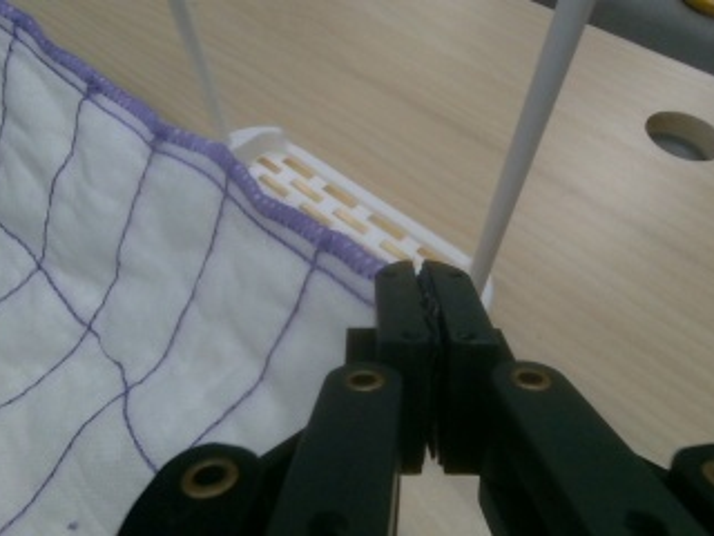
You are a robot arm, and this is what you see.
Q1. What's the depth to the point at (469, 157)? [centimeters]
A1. 29.3 centimeters

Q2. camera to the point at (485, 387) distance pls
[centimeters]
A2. 7.2 centimeters

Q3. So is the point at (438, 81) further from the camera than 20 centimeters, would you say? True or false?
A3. true

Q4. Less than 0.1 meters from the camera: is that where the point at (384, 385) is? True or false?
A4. true

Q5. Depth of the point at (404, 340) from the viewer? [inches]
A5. 3.1 inches

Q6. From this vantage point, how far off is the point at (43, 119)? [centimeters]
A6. 21.3 centimeters

